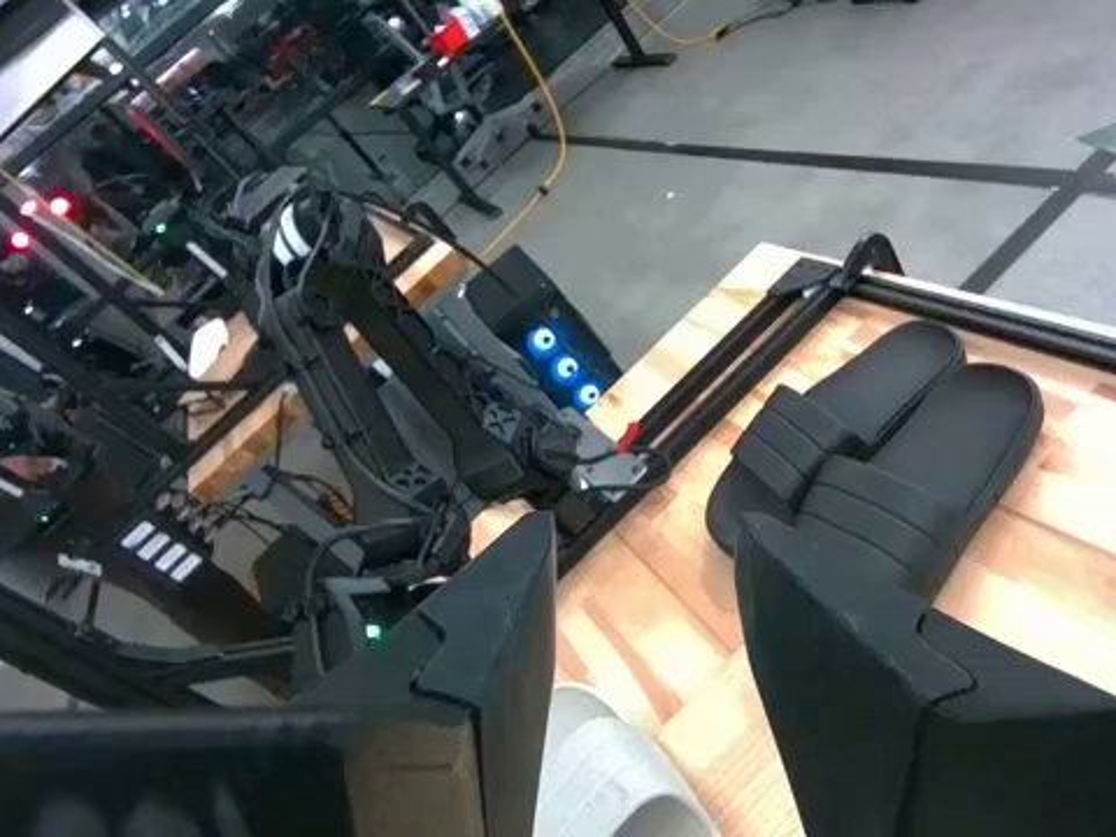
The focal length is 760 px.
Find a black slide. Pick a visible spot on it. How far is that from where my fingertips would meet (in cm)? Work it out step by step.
Where the fingertips would meet: pixel (662, 542), depth ≈ 10.9 cm
Black slide: pixel (840, 419), depth ≈ 61.7 cm
Forward = object depth − fingertip depth = 61.7 − 10.9 = 50.8 cm
Right of the fingertips ≈ 19.5 cm
Down from the fingertips ≈ -1.3 cm
Distance = √(forward² + right² + down²) = √(50.8² + 19.5² + (-1.3)²) = 54.4 cm
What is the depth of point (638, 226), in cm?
339.0
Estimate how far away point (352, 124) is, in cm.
468.9
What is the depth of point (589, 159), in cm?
435.0
